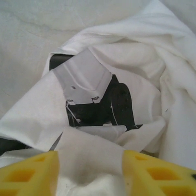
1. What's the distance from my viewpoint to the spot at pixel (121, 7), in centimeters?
20.7
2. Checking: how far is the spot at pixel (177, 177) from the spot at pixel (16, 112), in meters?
0.125
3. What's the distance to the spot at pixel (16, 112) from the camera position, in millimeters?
135
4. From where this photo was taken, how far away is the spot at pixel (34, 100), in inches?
5.5
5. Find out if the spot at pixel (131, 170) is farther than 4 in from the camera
no
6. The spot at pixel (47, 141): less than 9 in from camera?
yes
